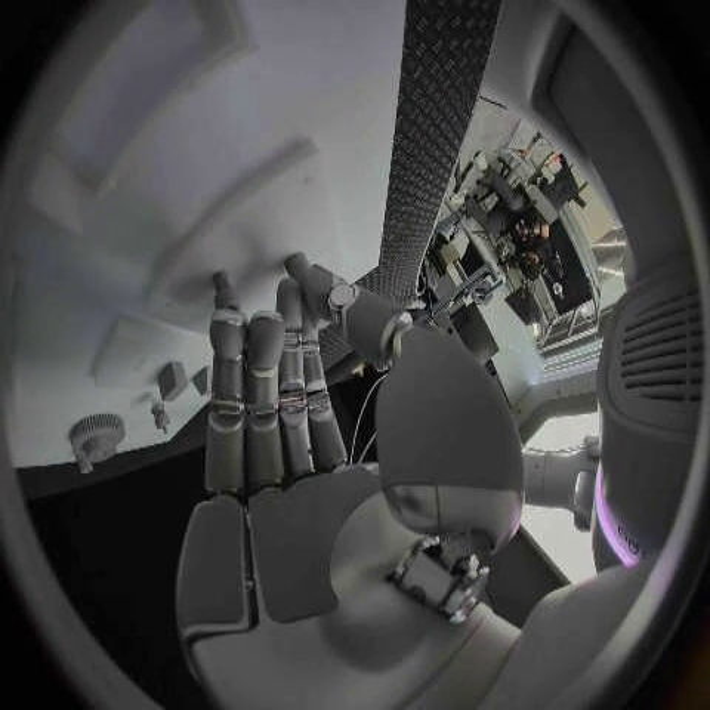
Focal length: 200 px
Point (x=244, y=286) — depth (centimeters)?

Roughly 11.5 centimeters.

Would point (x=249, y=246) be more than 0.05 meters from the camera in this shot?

Yes.

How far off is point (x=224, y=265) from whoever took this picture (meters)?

Roughly 0.091 meters.

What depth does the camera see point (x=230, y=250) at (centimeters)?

Roughly 8.7 centimeters.

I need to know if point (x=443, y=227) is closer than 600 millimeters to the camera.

No.

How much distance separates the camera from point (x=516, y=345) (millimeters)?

Roughly 2487 millimeters.

